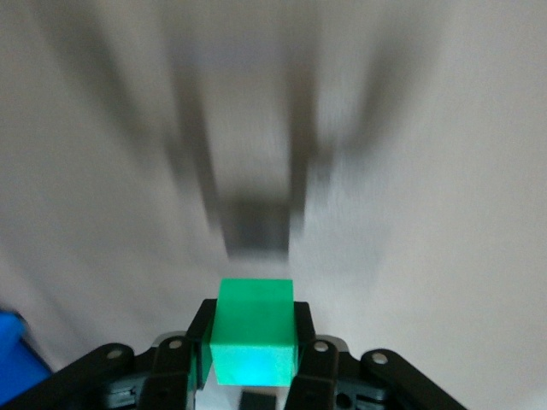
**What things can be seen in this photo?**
A green block, a black gripper, part of a blue object, and a grey surface with dark blurry shadows or reflections are in view.

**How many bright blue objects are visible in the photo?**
There is one bright blue object.

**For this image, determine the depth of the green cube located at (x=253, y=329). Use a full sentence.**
The green cube located at (x=253, y=329) has a depth from the camera of 0.126 meters.

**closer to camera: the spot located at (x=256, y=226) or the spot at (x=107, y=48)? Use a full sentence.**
When the spot located at (x=256, y=226) and the spot at (x=107, y=48) are compared by distance to the camera, the closer is the spot at (x=107, y=48).

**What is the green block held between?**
The black gripper fingers

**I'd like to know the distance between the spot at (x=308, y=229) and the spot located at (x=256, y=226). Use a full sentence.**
Measured point to point, the spot at (x=308, y=229) and the spot located at (x=256, y=226) are 0.028 meters apart.

